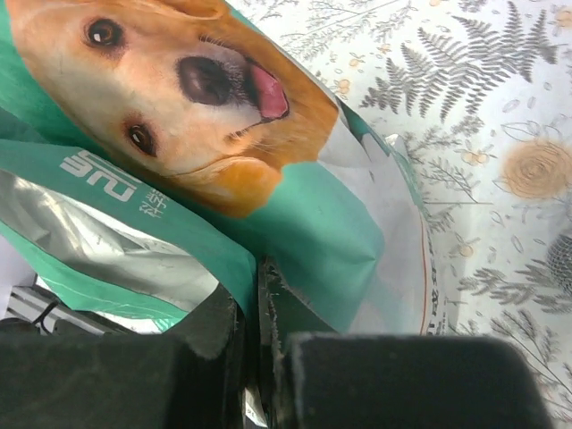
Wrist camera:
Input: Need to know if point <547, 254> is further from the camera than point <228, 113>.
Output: Yes.
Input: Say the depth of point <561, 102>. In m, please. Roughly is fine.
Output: 0.30 m.
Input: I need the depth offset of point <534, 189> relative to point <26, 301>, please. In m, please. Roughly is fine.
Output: -0.39 m.
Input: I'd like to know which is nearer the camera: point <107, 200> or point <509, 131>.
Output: Point <107, 200>.
